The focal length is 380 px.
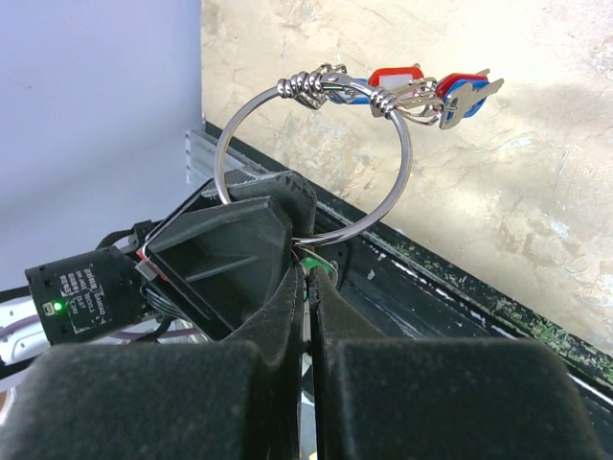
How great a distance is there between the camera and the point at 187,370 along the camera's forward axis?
0.107ft

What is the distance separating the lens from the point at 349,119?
1.281 feet

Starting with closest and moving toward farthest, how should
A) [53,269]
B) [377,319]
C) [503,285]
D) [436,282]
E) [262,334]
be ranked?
[262,334] → [53,269] → [503,285] → [436,282] → [377,319]

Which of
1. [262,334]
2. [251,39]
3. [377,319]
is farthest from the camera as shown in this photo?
[251,39]

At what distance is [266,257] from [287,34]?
36.4cm

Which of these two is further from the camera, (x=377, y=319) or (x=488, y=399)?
(x=377, y=319)

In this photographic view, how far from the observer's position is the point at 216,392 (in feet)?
0.103

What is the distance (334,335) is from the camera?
0.079 m

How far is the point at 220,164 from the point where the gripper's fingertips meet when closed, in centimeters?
6.3

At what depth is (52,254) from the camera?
60.5cm

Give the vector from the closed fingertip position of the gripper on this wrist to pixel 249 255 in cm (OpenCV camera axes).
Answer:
(-2.4, -0.8, 0.2)

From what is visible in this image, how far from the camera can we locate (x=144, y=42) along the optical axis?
1.744ft

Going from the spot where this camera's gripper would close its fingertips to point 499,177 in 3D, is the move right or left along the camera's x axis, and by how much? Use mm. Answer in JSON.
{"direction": "right", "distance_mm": 148}

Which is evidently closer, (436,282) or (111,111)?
(436,282)

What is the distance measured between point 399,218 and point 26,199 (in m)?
0.529

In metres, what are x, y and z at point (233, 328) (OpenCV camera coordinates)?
(-0.040, 0.047, 0.190)

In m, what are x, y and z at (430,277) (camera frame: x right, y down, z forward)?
(0.118, 0.042, 0.375)

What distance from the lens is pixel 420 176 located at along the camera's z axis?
348mm

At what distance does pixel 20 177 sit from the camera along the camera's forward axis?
1.703ft

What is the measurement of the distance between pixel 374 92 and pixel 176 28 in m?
0.511

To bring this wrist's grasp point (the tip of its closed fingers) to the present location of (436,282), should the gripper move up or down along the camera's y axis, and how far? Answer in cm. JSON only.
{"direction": "down", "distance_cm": 3.1}

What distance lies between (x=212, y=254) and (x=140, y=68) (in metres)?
0.496

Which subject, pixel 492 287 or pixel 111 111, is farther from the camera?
pixel 111 111

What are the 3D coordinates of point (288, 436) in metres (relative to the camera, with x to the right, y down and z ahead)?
(-0.004, 0.037, 0.068)

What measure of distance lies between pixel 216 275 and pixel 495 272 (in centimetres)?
24.4

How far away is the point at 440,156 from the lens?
327mm

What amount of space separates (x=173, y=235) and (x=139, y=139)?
51.8 centimetres
